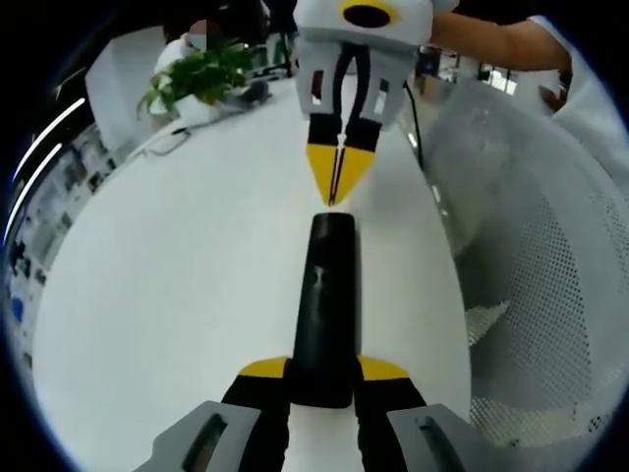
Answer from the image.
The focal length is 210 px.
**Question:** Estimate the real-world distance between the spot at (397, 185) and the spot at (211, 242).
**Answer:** My estimate is 211 mm.

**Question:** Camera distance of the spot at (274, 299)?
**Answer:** Close to 150 mm.

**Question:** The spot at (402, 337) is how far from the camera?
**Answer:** 128 mm.

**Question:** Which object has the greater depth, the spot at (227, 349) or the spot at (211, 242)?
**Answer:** Farther: the spot at (211, 242)

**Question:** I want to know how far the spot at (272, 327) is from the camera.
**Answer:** Roughly 137 mm from the viewpoint.

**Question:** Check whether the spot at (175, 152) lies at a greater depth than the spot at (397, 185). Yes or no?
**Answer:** Yes.

